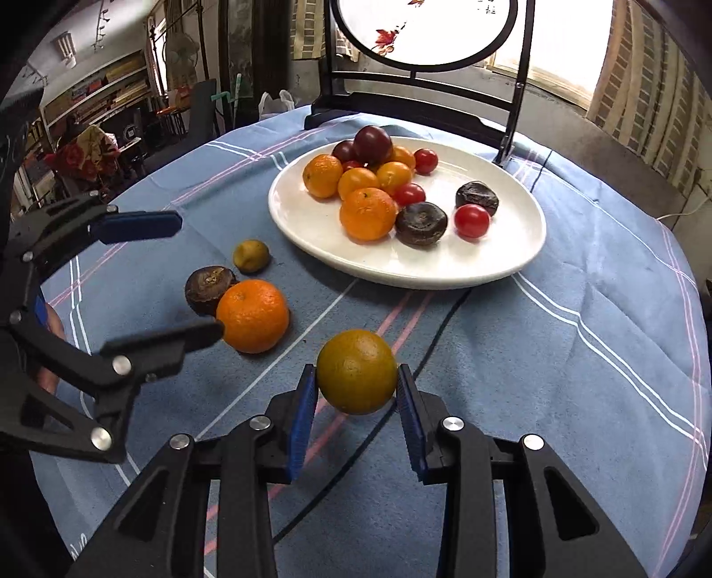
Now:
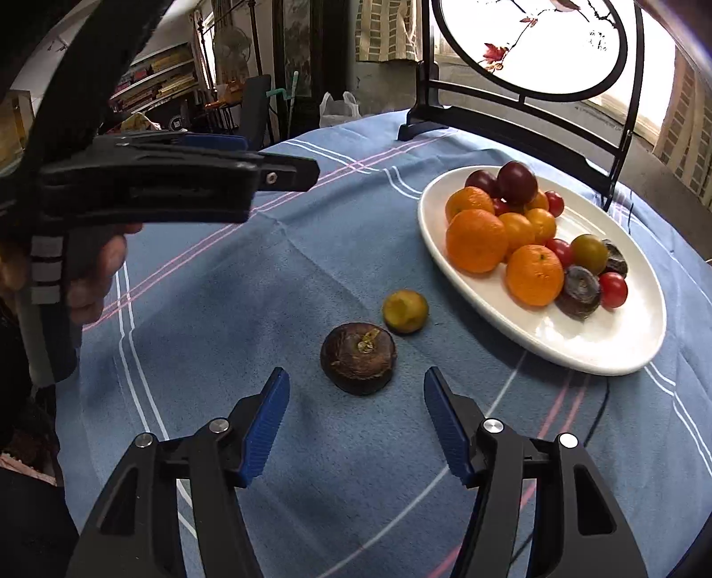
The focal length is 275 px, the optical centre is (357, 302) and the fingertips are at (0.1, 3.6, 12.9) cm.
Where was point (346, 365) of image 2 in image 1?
[194, 292]
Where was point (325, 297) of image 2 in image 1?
[203, 257]
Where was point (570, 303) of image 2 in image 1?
[407, 233]
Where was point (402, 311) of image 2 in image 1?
[242, 254]
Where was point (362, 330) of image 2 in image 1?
[211, 270]
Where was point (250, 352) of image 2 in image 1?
[149, 299]
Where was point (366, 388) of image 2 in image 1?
[208, 308]
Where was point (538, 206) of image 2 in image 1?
[393, 160]
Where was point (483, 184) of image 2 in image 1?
[344, 152]
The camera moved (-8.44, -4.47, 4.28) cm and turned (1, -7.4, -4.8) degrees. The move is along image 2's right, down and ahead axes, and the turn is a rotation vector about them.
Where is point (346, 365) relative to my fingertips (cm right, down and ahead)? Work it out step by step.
Match in image 1: (194, 292)
Lens distortion: too large to triangulate
Estimated depth ≈ 13.7 cm
Right of the camera = (x - centre x) · depth / focal length = (346 - 357) · 13.7 / 275 = -0.5 cm
Down from the camera = (y - centre y) · depth / focal length = (365 - 302) · 13.7 / 275 = 3.1 cm
From the fingertips = (right, down, depth) - fingertips = (-0.5, 3.1, 13.7) - (0.1, 3.6, 12.9) = (-0.6, -0.5, 0.8) cm
Between the fingers? maybe
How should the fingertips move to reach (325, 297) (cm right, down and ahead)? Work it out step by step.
Match in image 1: (203, 257)
Lens distortion: too large to triangulate
Estimated depth ≈ 19.1 cm
Right of the camera = (x - centre x) · depth / focal length = (325 - 357) · 19.1 / 275 = -2.2 cm
Down from the camera = (y - centre y) · depth / focal length = (297 - 302) · 19.1 / 275 = -0.3 cm
From the fingertips = (right, down, depth) - fingertips = (-2.2, -0.3, 19.1) - (0.1, 3.6, 12.9) = (-2.3, -3.9, 6.2) cm
Between the fingers? no
